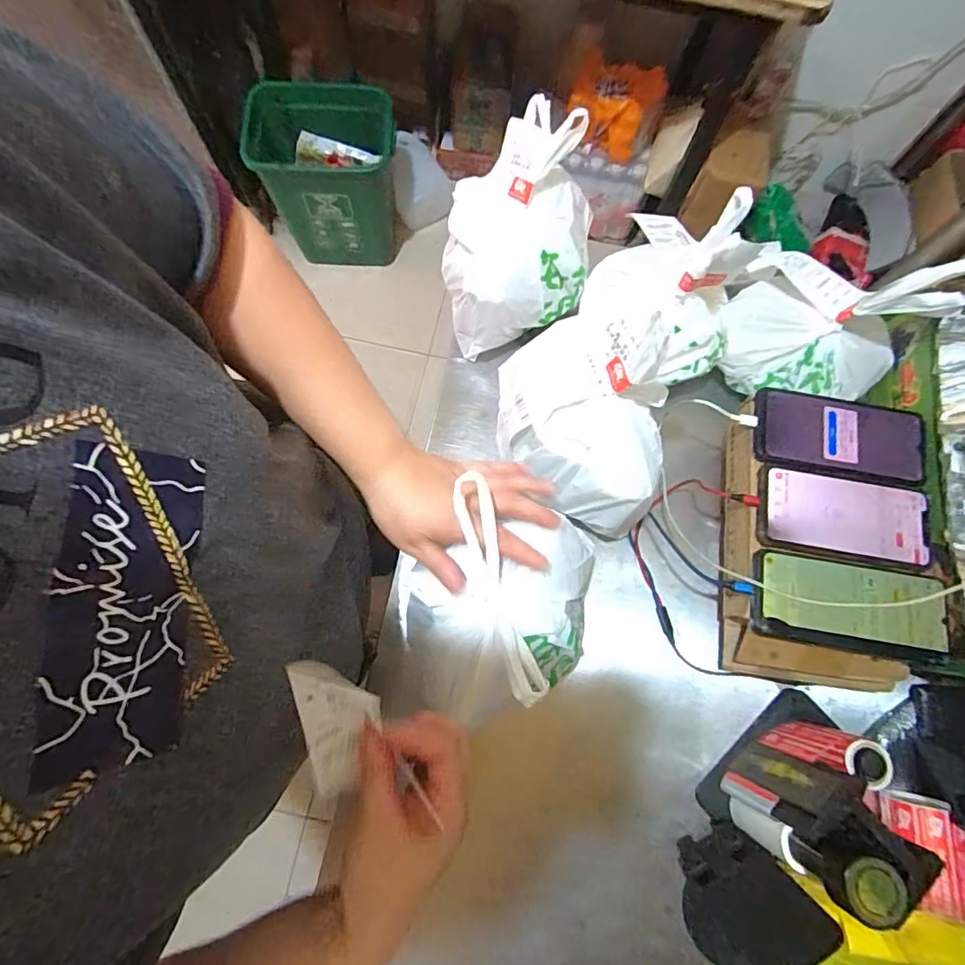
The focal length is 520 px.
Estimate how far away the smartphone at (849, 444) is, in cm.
50.4
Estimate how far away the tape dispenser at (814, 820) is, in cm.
44.1
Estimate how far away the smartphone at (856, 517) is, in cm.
48.4
